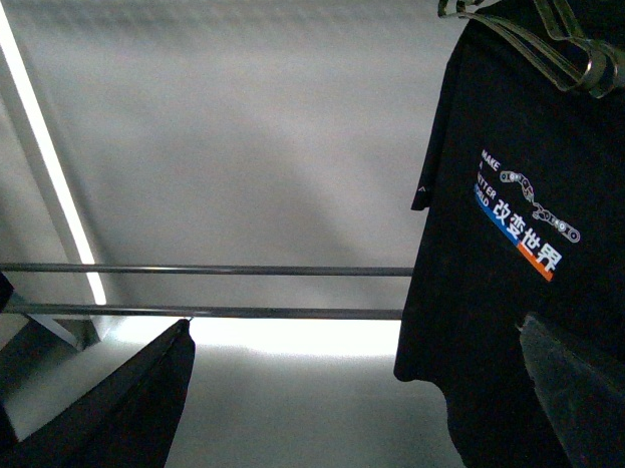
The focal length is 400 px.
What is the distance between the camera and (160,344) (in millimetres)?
84

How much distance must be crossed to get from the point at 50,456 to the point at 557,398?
0.315 feet

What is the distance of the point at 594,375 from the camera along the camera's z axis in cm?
7.6

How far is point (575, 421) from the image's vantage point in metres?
0.081

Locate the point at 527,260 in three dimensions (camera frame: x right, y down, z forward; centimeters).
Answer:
(28.9, 3.5, 53.4)

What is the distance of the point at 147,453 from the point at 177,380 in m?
0.015

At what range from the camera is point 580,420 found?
8.0 centimetres

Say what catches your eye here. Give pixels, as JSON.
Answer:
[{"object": "printed black T-shirt", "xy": [515, 292]}, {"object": "wire hanger", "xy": [524, 46]}]

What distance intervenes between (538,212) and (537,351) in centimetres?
47.6

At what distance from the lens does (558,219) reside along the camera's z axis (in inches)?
18.59

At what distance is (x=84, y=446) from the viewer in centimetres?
6.5

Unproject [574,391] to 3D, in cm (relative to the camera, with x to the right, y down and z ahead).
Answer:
(5.4, 3.2, 8.1)

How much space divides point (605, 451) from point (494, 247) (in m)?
0.570

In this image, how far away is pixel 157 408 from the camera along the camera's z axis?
8.3 centimetres

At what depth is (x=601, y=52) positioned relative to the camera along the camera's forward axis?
294 millimetres
